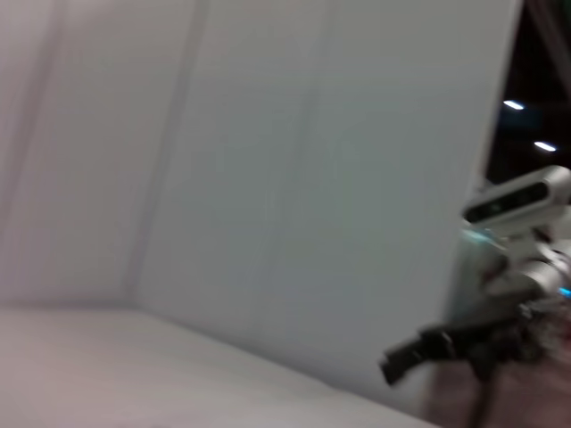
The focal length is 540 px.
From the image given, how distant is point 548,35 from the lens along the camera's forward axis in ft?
10.350

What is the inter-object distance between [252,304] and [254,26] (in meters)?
0.489

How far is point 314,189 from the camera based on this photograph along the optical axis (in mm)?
897

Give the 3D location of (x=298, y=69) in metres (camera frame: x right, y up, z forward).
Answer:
(0.032, 0.253, 0.930)

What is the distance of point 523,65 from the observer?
11.564 feet

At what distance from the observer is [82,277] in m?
0.914

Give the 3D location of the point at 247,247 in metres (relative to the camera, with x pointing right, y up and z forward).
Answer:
(-0.055, -0.052, 0.929)

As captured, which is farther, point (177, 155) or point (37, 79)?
point (177, 155)

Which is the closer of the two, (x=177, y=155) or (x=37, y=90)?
(x=37, y=90)

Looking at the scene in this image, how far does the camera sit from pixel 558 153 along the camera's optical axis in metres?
3.972

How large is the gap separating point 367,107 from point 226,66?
10.73 inches

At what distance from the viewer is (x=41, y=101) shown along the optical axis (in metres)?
0.821

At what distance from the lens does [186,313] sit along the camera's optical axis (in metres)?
0.948

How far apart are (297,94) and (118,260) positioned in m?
0.427

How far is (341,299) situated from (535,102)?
346.4 centimetres

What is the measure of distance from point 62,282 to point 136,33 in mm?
431

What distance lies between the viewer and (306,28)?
0.934m

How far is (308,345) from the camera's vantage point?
86.4 cm

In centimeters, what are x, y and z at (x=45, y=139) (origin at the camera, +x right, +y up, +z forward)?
(-35.7, 11.8, 83.6)

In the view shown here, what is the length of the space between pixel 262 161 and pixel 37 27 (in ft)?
1.296
